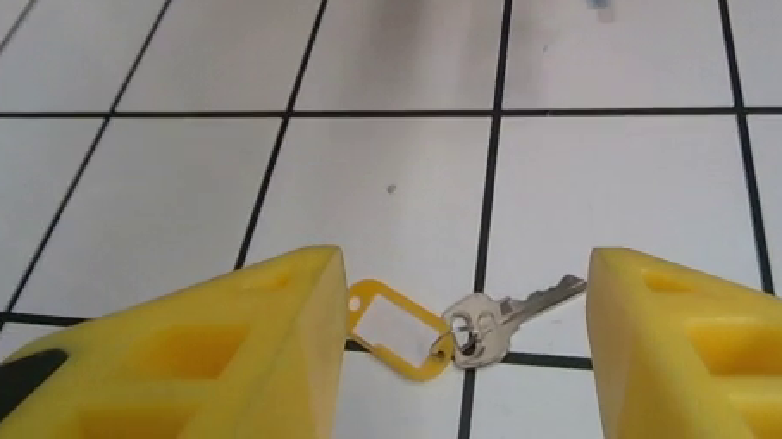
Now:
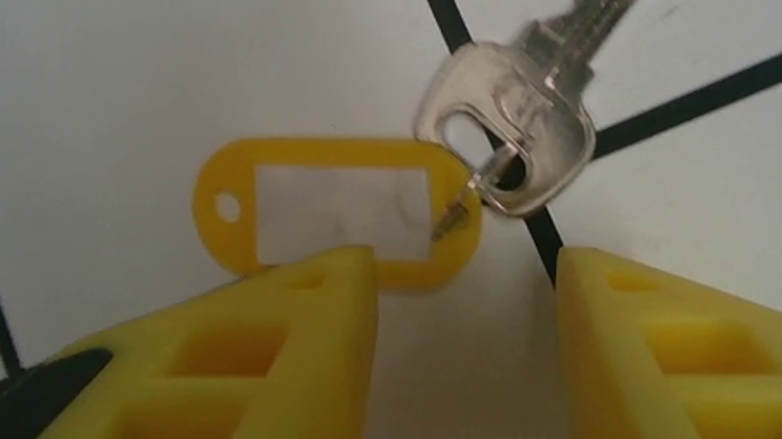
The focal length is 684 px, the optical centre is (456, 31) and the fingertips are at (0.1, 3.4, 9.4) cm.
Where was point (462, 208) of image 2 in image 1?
[443, 354]
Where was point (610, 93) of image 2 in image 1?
[521, 339]
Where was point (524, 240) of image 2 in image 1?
[460, 382]
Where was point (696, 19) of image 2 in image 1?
[566, 328]
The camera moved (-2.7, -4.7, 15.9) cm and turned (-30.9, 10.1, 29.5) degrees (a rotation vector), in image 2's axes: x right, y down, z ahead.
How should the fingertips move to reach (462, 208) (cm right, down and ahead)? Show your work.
Same point in image 1: (443, 354)
Lens distortion: small
With the camera's turn undone = (443, 354) rotated by (30.9, -10.1, -29.5) degrees = (388, -24)
Disparity in y = -24 - 208 = -232 px
Pixels from centre = -24 - 31 = -55 px
Depth = (focal length * move down - pixels from centre * move ahead) / disparity = (684 * (-4.7) - (-55) * 15.9) / (-232) = (-3214.8 - (-874.5)) / (-232) = -2340.3 / (-232) = 10.1 cm
Right of the camera = (x - centre x) * depth / focal length = (462 - 456) * 10.1 / 684 = 0.1 cm
Down from the camera = (y - centre y) * depth / focal length = (208 - 31) * 10.1 / 684 = 2.6 cm
Offset = (right, down, depth) - fingertips = (0.1, 2.6, 10.1) - (0.1, 3.4, 9.4) = (0.0, -0.8, 0.7) cm
If I closed now, would that point be between the fingertips? maybe
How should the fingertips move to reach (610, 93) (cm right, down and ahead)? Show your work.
Same point in image 1: (521, 339)
Lens distortion: small
With the camera's turn undone = (521, 339) rotated by (30.9, -10.1, -29.5) degrees = (443, -71)
Disparity in x = 443 - 610 = -167 px
Pixels from centre = 443 - 456 = -13 px
Depth = (focal length * move right - pixels from centre * move ahead) / disparity = (684 * (-2.7) - (-13) * 15.9) / (-167) = (-1846.8 - (-206.7)) / (-167) = -1640.1 / (-167) = 9.8 cm
Right of the camera = (x - centre x) * depth / focal length = (610 - 456) * 9.8 / 684 = 2.2 cm
Down from the camera = (y - centre y) * depth / focal length = (93 - 31) * 9.8 / 684 = 0.9 cm
Offset = (right, down, depth) - fingertips = (2.2, 0.9, 9.8) - (0.1, 3.4, 9.4) = (2.1, -2.5, 0.4) cm
If I closed now, would that point be between the fingertips? no
